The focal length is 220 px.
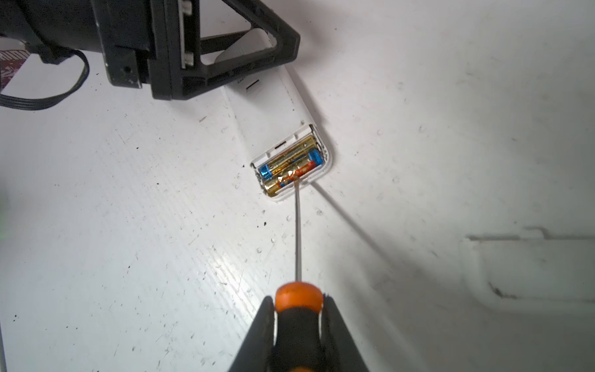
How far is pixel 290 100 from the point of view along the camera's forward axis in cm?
15.2

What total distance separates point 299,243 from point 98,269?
192 millimetres

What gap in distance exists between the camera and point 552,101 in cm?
11.6

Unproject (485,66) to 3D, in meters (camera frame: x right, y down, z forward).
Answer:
(0.113, -0.067, 0.130)

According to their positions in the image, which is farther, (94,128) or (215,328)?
(94,128)

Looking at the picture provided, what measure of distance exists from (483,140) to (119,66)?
0.192 metres

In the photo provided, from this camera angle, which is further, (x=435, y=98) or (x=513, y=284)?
(x=435, y=98)

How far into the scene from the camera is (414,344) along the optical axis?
0.113 metres

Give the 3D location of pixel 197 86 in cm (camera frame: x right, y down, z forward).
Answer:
(-5.5, -5.1, 12.0)

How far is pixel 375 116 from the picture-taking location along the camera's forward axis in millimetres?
146

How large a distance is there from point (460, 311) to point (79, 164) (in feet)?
1.190

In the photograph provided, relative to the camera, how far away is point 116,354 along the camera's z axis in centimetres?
17.3

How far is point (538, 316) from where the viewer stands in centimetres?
10.0

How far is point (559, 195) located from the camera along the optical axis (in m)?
0.106

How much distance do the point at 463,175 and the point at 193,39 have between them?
0.511 feet

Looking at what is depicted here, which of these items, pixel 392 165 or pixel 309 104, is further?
pixel 309 104

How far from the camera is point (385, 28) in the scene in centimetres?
15.8

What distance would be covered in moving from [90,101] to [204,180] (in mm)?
225

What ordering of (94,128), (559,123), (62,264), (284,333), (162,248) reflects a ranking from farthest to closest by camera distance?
(94,128) → (62,264) → (162,248) → (559,123) → (284,333)

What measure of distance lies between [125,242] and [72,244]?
75mm

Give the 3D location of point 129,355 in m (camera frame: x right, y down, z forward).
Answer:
(-0.125, 0.117, 0.169)

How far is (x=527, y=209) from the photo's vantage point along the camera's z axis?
4.29 inches

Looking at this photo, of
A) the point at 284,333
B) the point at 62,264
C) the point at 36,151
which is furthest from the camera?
the point at 36,151
